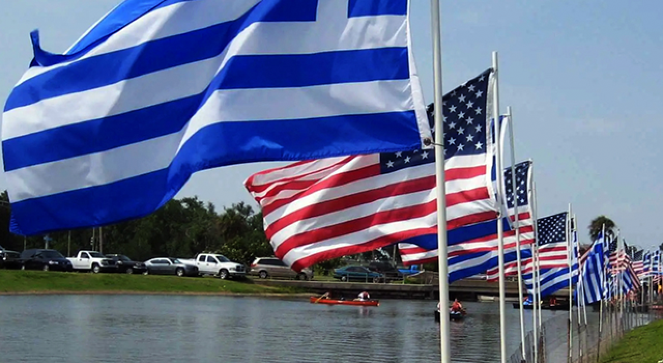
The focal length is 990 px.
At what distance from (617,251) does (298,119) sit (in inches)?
1538

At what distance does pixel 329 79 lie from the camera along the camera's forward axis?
831 cm

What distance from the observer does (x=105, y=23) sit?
8.38 meters

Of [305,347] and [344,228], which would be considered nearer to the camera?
[344,228]

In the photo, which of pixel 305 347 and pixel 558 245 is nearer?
pixel 558 245

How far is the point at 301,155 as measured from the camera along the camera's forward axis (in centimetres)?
818

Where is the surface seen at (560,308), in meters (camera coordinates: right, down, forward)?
(16.55, 9.20, 71.94)

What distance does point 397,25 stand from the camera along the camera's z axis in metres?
8.27

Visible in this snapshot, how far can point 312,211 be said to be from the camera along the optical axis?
11.4 m

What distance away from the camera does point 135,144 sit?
27.0 ft

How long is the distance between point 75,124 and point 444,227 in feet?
10.4

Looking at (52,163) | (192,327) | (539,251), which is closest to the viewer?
(52,163)

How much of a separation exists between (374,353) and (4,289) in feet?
99.0

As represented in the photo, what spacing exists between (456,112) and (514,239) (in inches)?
303

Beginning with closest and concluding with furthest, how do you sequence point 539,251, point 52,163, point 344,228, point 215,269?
point 52,163, point 344,228, point 539,251, point 215,269

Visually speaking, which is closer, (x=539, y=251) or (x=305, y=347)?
(x=539, y=251)

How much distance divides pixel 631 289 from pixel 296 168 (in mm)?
37735

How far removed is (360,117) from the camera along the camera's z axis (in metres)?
8.25

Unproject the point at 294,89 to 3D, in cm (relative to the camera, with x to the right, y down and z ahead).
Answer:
(-31, -77, 833)

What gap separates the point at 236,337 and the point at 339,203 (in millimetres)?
26513

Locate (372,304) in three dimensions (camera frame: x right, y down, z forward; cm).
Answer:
(265, 792, 6400)

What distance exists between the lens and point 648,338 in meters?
34.0

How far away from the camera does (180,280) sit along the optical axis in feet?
224
